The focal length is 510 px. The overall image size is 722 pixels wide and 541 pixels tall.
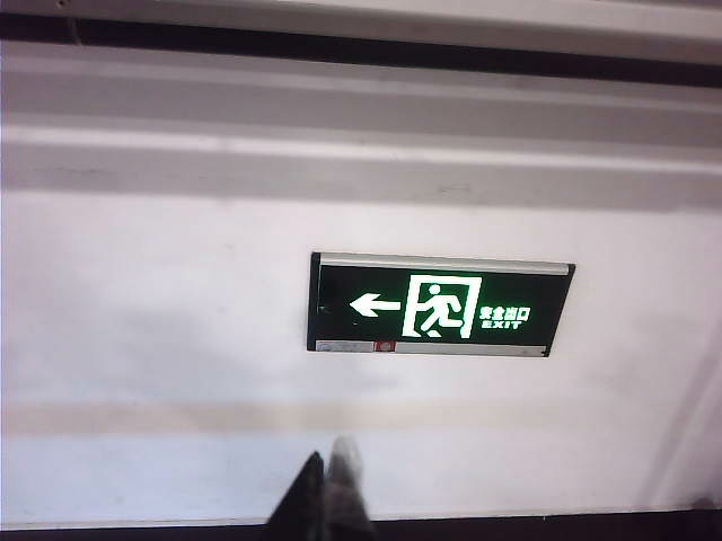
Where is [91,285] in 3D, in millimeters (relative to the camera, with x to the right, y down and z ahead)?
(-261, 16, 488)

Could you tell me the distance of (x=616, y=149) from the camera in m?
0.475

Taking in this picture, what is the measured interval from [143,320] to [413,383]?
0.297 m

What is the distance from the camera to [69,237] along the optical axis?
18.25 inches

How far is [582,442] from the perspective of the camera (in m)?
0.656

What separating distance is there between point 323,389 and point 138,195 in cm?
28.2

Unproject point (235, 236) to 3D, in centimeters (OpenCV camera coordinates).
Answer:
(-12.3, -3.1, 47.9)

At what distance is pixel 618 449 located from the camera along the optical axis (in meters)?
0.669

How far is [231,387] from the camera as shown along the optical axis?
56.3 centimetres

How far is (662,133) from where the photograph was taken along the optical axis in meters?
0.471

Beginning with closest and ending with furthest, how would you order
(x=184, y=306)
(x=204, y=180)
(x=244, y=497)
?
(x=204, y=180) < (x=184, y=306) < (x=244, y=497)

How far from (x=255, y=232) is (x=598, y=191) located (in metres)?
0.329

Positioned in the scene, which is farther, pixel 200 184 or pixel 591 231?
pixel 591 231

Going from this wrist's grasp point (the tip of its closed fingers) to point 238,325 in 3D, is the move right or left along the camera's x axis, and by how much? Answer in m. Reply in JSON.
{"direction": "left", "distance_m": 0.123}

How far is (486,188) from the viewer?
48.4cm

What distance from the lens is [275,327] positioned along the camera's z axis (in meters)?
0.533

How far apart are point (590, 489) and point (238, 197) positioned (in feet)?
1.988

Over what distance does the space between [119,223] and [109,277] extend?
2.28 inches

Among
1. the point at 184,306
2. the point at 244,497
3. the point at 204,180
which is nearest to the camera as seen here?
the point at 204,180

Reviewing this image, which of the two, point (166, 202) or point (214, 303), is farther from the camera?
point (214, 303)

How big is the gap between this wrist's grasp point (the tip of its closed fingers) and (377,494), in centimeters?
62.5

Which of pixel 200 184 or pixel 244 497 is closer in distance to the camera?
pixel 200 184

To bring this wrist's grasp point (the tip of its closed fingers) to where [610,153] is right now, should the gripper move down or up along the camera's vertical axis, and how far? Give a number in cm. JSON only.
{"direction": "up", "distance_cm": 14.4}

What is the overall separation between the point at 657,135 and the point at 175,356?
0.516 meters

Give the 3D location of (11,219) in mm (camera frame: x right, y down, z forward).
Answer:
(-311, -44, 451)

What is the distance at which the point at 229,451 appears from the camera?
0.605m

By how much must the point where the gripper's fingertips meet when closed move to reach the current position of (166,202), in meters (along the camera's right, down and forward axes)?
(-0.170, -0.096, 0.362)
